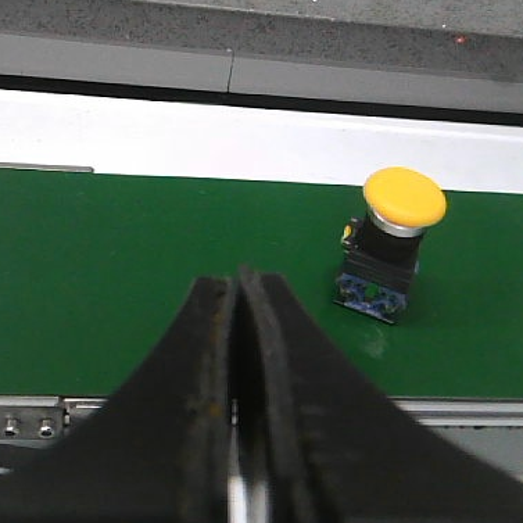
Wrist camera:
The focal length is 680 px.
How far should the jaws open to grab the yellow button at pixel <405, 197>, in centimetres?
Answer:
Somewhere near 3.9 cm.
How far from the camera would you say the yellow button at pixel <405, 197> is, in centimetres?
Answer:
That's 32.7 cm.
